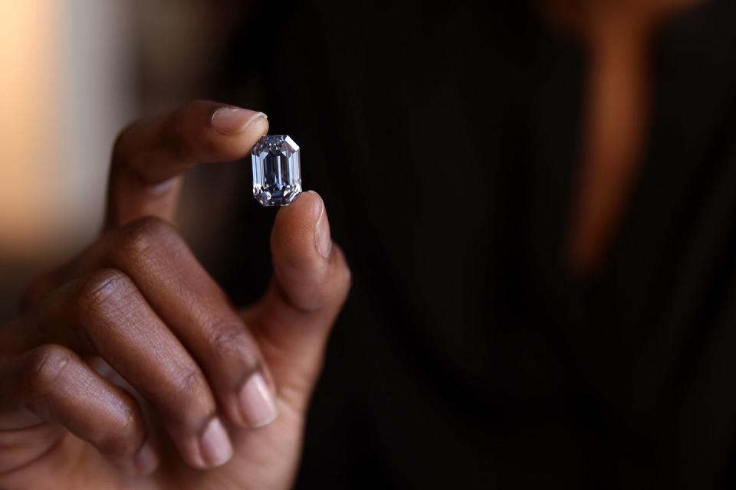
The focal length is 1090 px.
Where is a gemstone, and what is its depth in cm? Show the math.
Position in the image: (276, 170)
Edge pixels: (275, 135), (277, 205)
Apparent span = sqrt((277 - 275)^2 + (205 - 135)^2) = 70 px
Actual span ≈ 1.8 cm
Depth = focal length * actual span / apparent span = 1090 * 1.8 / 70 = 28.0 cm
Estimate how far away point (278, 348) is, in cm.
31.3
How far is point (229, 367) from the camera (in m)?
0.286
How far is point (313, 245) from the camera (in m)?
0.271
